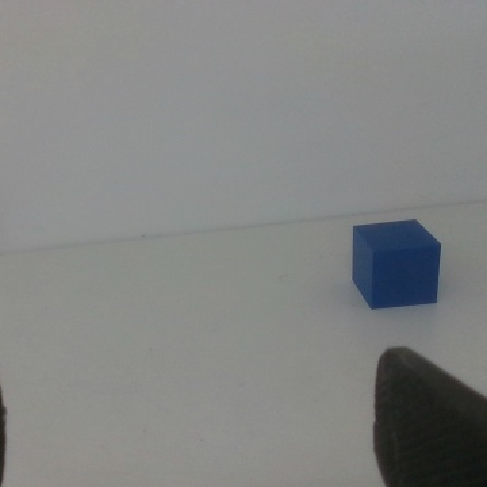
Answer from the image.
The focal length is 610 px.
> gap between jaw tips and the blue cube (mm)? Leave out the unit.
376
